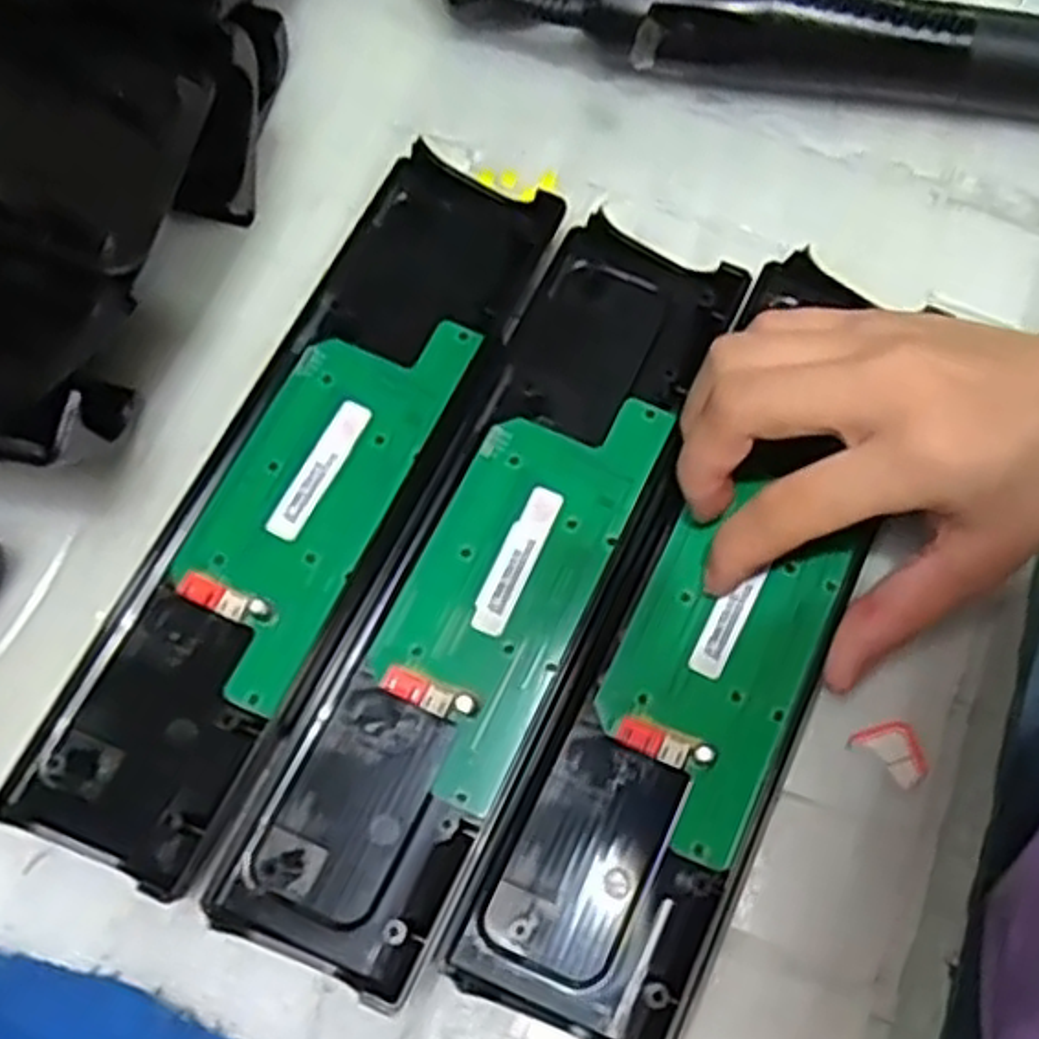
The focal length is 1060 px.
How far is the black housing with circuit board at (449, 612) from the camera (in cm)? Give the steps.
Endpoints: (660, 254), (303, 954)
Physical span ≈ 24.3 cm
Span in the image = √((660 - 303)² + (954 - 254)²) = 786 px
Depth = focal length · physical span / span in the image = 1060 · 24.3 / 786 = 32.8 cm
